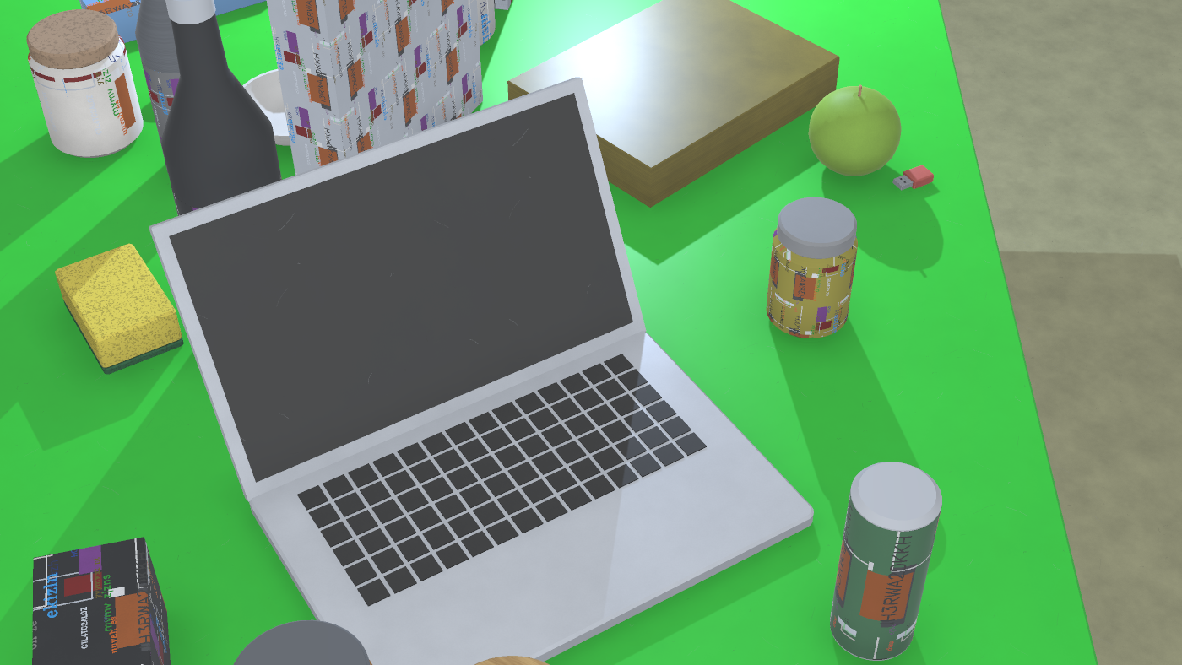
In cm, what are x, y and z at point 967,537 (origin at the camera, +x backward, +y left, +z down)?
(-106.6, -25.4, 13.8)

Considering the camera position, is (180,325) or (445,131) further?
(180,325)

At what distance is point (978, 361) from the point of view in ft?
3.908

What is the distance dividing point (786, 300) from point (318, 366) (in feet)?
1.154

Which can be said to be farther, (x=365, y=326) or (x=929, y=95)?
(x=929, y=95)

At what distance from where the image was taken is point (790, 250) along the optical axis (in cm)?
115.8

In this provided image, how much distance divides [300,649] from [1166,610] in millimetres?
1500

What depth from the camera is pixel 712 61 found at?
1416mm

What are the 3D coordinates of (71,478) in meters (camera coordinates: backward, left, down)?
(-1.110, 0.365, 0.102)

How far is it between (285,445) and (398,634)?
168mm

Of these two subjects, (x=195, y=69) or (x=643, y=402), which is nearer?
(x=195, y=69)

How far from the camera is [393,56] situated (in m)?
1.274

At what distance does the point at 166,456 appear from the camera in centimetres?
112.4

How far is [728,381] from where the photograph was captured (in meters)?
1.177

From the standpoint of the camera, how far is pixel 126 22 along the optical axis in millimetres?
1507

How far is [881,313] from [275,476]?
480 millimetres

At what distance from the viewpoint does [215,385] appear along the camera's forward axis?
105.4cm
